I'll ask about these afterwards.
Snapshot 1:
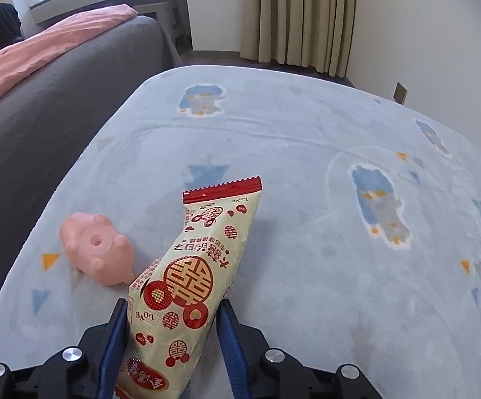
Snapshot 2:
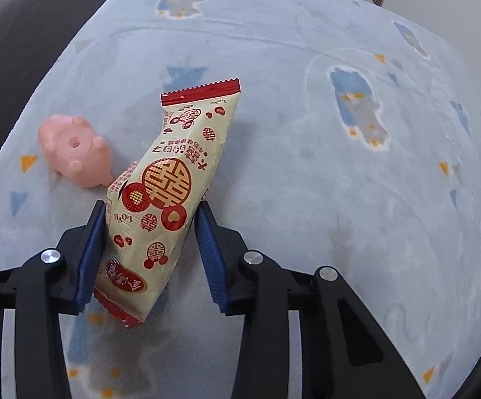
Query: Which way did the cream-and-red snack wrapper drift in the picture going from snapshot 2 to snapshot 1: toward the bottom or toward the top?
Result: toward the bottom
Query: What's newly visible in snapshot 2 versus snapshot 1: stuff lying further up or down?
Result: down
